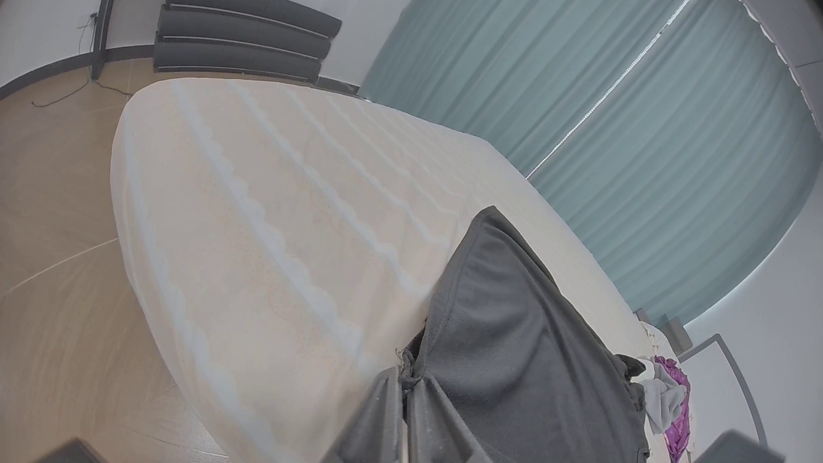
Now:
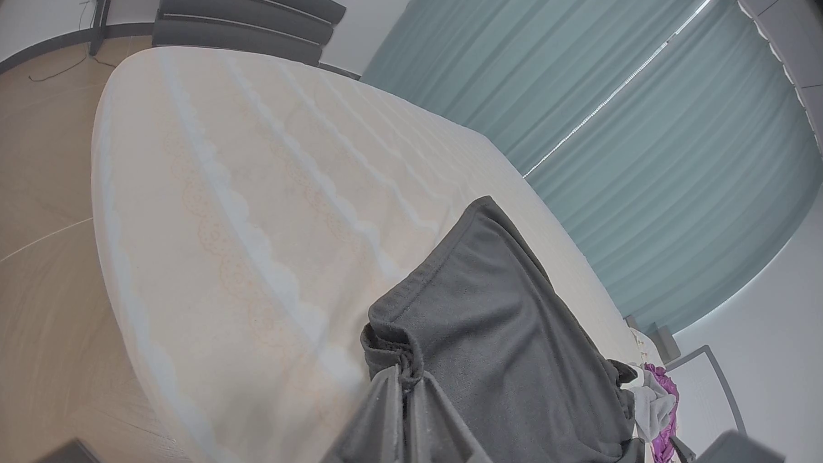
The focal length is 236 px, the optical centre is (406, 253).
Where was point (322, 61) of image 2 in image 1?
[321, 75]
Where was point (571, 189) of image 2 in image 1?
[574, 187]
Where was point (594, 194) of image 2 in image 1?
[598, 190]
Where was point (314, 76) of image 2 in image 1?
[322, 100]
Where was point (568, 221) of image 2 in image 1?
[573, 219]
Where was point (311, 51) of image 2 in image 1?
[310, 65]
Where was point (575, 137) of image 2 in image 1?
[575, 135]
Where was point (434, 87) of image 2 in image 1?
[433, 94]
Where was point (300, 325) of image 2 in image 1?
[341, 339]
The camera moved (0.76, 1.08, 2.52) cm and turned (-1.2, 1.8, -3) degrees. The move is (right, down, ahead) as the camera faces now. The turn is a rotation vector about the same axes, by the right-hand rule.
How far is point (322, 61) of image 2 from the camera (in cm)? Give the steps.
In image 1: (321, 75)
Lens distortion: too large to triangulate
Depth by eye ≈ 149.5 cm
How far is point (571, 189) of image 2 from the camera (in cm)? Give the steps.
In image 1: (574, 187)
Lens distortion: too large to triangulate
Depth by eye ≈ 135.2 cm
